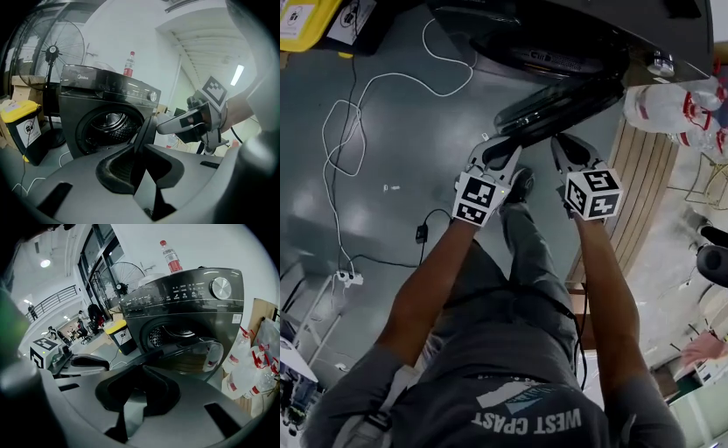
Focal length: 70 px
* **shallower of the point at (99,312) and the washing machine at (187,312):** The washing machine at (187,312).
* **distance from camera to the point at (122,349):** 3.7 feet.
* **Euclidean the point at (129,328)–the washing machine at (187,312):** 1.2 feet.
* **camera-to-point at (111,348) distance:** 5.2 feet.
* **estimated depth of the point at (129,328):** 1.6 feet.
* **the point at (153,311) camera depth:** 0.9 feet.
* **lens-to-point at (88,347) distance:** 7.2 feet.
